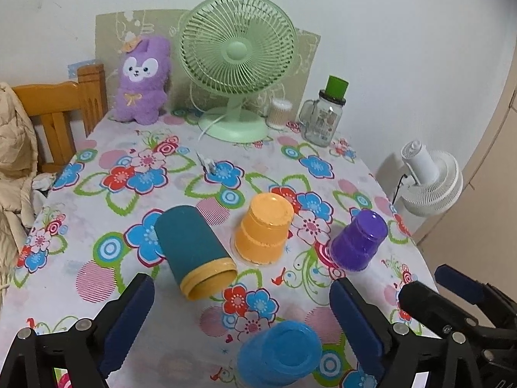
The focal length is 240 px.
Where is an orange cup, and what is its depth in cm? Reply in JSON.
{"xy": [264, 229], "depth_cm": 26.4}
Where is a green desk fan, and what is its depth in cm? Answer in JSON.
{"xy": [237, 66], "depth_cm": 36.3}
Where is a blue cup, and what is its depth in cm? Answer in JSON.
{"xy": [278, 356], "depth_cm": 16.0}
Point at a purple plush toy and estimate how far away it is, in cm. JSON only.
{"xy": [144, 81], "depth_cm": 45.5}
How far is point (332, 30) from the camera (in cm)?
47.1
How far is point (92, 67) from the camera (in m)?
0.432
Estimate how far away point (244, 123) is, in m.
0.550
